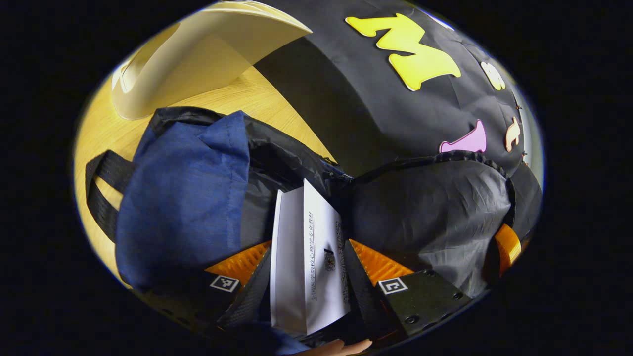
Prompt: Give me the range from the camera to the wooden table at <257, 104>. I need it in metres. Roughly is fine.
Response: about 0.27 m

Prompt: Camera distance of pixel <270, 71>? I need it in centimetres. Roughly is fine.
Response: about 32 cm

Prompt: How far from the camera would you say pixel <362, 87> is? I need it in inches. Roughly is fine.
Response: about 13 in

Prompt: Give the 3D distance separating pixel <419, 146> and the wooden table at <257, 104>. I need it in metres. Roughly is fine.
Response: about 0.47 m

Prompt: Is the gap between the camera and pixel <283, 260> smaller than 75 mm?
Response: no

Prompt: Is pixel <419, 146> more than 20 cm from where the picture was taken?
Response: yes

